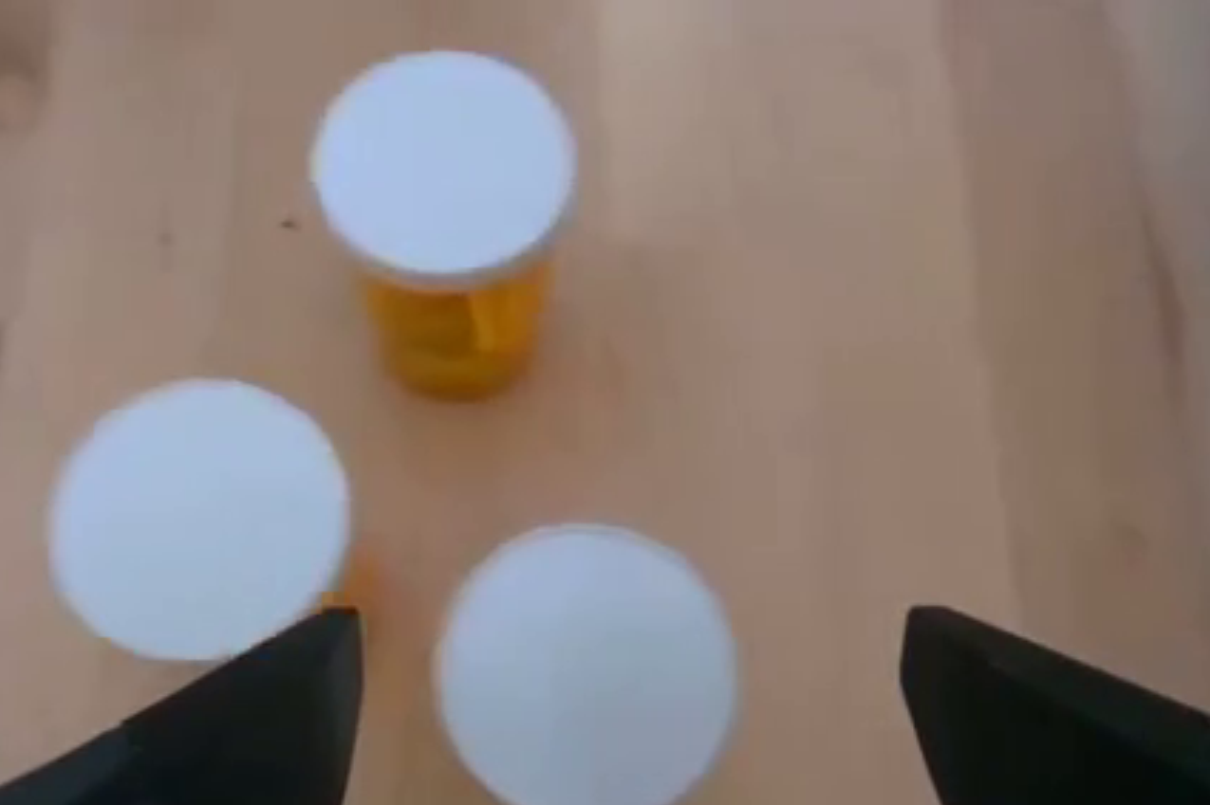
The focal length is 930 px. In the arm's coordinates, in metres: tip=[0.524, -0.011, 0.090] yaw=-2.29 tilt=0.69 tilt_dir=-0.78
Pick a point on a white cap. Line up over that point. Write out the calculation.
White cap: pixel (585, 649)
Going straight down, the gripper lands at: (613, 702)
Gap right in the image ≈ -0.004 m
Gap up in the image ≈ 0.008 m
Image right, in the arm's axes = (cos(yaw), sin(yaw)) = (cos(-2.29), sin(-2.29)) = (-0.659, -0.752)
Image up, in the arm's axes = (-sin(yaw), cos(yaw)) = (0.752, -0.659)
Move = gap right × image right + gap up × image up = -0.004 × (-0.659, -0.752) + 0.008 × (0.752, -0.659) = (0.009, -0.002) m
Target = tip + move = (0.524, -0.011) + (0.009, -0.002) = (0.533, -0.013) m
Distance to move = √(0.009² + (-0.002)²) = 0.009 m
Lined up before the move (within 0.02 m)? 0.009 < 0.02, so yes
